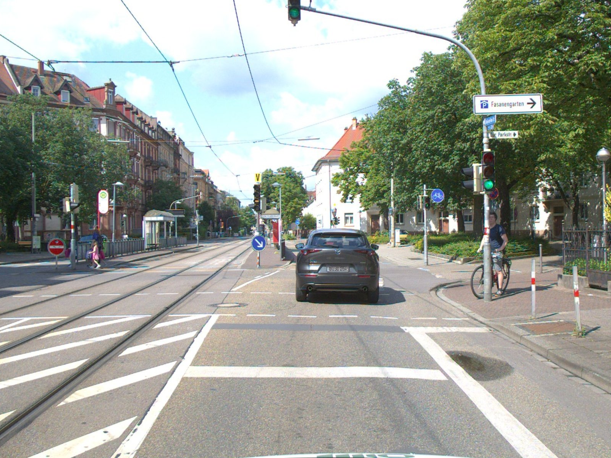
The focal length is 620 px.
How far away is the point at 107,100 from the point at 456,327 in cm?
7445

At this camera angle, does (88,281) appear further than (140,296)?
Yes

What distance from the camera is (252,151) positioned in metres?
25.8

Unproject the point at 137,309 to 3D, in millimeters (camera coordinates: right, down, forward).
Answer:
(-3219, 1475, 12004)

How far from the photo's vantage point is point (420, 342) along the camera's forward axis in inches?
335

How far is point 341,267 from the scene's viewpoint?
1238 centimetres

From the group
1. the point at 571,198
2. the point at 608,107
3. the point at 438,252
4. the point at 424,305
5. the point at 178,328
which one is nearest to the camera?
the point at 178,328

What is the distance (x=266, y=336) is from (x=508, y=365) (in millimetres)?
3319

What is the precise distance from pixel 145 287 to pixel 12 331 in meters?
7.21

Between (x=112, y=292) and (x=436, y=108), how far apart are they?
773 inches

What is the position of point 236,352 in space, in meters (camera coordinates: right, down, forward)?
(-0.84, 1.45, 7.61)

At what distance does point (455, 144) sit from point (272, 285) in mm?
16716

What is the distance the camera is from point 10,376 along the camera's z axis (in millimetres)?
6537

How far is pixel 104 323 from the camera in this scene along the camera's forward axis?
10194 mm

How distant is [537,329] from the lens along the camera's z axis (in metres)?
8.98

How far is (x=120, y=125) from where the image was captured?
265 ft

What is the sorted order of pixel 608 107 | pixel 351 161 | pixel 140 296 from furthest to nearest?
pixel 351 161 > pixel 608 107 > pixel 140 296

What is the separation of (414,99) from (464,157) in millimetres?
5276

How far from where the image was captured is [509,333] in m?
9.20

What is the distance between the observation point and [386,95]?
34.3 meters

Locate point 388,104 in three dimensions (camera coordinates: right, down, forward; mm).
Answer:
(4756, -6810, 35263)

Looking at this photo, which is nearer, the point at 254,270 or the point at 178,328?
the point at 178,328
